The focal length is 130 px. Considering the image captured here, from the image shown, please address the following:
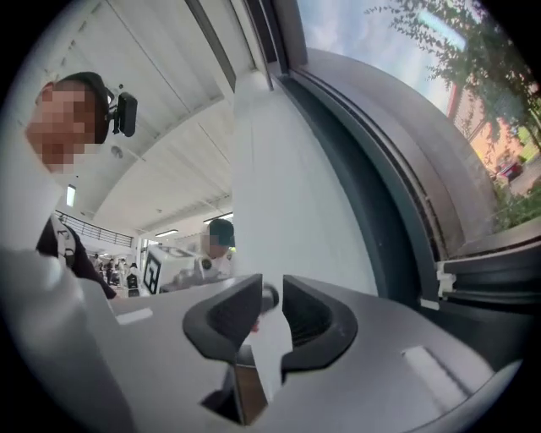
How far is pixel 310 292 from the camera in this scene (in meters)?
0.073

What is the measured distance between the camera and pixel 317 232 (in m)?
0.219

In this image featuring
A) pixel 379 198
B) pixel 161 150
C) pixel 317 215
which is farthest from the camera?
pixel 161 150

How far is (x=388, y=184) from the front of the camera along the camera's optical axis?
147 millimetres

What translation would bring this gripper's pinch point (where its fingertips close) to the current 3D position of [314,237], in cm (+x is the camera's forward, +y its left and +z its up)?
(11.2, -8.1, 1.3)

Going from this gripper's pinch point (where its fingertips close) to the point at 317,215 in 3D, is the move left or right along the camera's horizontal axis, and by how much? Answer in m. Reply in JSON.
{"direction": "right", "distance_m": 0.090}

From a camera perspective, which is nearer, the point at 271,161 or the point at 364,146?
the point at 364,146

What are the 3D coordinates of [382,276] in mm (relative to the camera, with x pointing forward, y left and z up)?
(141, -161, -91)

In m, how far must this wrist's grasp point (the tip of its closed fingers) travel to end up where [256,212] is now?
0.162

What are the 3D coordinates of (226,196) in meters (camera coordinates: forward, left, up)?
(3.145, 1.160, 0.460)

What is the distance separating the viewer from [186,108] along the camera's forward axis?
112.1 cm

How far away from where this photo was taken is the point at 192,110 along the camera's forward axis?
3.840 ft

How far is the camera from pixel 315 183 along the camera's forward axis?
0.247m

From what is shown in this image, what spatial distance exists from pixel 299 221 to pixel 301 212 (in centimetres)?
1.7

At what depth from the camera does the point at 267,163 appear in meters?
0.289

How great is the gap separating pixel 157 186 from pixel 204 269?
3123mm

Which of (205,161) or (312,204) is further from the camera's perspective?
(205,161)

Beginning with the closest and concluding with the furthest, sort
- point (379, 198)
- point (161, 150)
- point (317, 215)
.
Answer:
point (379, 198)
point (317, 215)
point (161, 150)

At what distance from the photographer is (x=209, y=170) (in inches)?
86.48

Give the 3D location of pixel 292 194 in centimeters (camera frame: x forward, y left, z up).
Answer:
(25.2, -4.0, 4.1)

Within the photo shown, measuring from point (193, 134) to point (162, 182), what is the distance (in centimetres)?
135.3

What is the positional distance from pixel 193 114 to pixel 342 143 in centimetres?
184.3

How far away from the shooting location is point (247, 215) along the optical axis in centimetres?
25.8

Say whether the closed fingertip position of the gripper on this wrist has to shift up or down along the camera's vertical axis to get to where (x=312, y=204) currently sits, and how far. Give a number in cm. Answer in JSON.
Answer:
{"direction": "up", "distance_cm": 7.3}

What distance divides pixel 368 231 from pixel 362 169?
0.106 meters

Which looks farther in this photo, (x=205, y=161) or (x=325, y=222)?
(x=205, y=161)

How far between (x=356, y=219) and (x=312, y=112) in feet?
0.932
